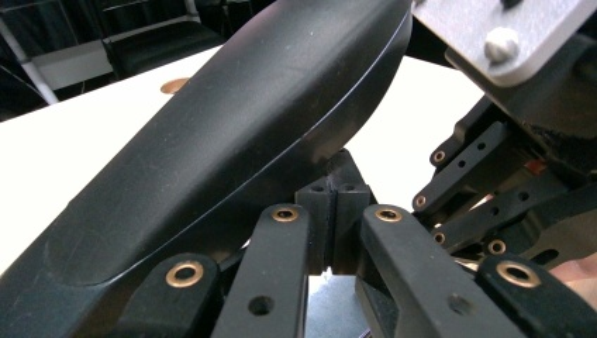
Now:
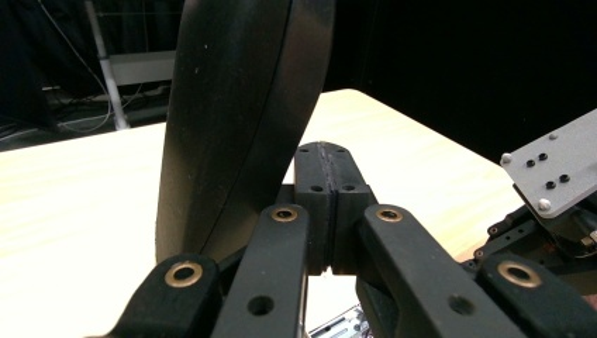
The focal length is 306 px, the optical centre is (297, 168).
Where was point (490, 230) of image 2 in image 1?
[434, 157]
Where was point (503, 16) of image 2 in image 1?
out of view
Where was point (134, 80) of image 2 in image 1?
[72, 81]
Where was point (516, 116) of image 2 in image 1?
hidden
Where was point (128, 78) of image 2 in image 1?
[64, 78]
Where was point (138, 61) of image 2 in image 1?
[68, 56]
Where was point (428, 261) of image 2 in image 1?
on the gripper
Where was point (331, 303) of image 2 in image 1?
hidden
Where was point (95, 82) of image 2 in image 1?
[31, 91]
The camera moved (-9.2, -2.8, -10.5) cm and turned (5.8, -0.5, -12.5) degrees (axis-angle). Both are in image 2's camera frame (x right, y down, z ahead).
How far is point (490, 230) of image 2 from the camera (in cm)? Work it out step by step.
Match in image 1: (434, 157)
Lens distortion: small
With the camera's turn undone = (434, 157) rotated by (-5.8, 0.5, 12.5) degrees = (434, 218)
Shift in x = 434 − 490 = -56 px
Pixels from centre = 434 − 297 = 137 px
Depth = (focal length × move right − pixels from centre × move ahead) / shift = (306 × (-9.2) − 137 × (-10.5)) / (-56) = (-2815.2 − (-1438.5)) / (-56) = -1376.7 / (-56) = 24.6 cm
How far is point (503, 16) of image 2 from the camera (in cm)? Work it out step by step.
Match in image 1: out of view, so can't triangulate
Depth by eye ≈ 86.3 cm
